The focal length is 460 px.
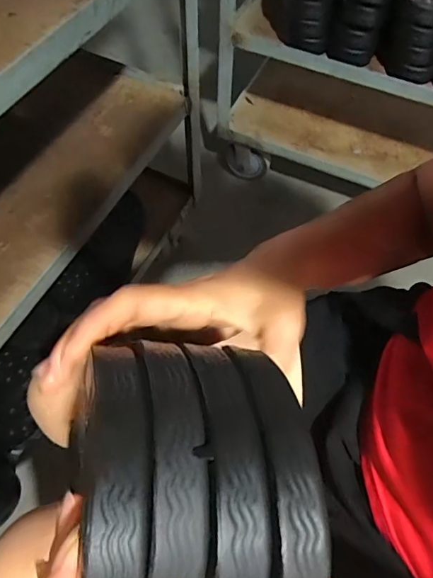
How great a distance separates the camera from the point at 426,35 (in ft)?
2.255

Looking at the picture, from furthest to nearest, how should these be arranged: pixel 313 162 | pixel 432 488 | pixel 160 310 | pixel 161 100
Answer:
pixel 313 162 > pixel 161 100 > pixel 432 488 > pixel 160 310

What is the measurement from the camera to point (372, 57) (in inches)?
30.15

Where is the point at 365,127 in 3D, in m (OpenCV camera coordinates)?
(0.336, -0.363, 1.007)

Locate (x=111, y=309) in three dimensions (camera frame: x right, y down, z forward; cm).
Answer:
(-5.1, 0.9, 22.6)

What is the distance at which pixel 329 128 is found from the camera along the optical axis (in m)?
0.998

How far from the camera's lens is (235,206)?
1016 mm

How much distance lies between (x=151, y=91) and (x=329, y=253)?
1.705ft

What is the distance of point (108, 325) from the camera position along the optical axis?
0.222 m

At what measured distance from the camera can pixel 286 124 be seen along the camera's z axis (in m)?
1.001

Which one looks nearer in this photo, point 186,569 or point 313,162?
point 186,569

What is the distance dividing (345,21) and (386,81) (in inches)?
4.78

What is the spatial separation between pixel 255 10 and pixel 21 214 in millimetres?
611

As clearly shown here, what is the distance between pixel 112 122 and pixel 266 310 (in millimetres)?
548

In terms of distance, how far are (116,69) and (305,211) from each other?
0.522m

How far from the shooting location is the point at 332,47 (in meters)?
0.754

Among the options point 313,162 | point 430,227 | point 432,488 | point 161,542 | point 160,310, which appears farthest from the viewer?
point 313,162

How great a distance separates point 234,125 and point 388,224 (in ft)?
2.290

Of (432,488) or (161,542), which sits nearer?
(161,542)

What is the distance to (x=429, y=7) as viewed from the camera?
682 millimetres

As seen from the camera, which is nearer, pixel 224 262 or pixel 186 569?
pixel 186 569

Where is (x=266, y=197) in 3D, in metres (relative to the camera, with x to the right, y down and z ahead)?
(0.114, -0.209, 1.032)

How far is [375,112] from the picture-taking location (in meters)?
0.992
